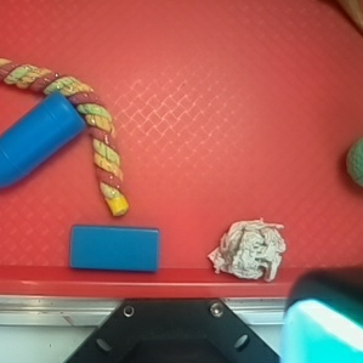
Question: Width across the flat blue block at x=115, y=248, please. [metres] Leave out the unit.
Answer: 0.029

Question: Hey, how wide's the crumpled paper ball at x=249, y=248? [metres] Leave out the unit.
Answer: 0.042

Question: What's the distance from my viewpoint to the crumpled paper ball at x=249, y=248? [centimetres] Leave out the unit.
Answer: 25.7

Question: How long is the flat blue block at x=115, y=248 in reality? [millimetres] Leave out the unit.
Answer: 61

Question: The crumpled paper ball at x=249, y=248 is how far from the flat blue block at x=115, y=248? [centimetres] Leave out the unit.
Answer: 8.8

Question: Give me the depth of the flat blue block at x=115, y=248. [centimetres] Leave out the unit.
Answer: 27.1

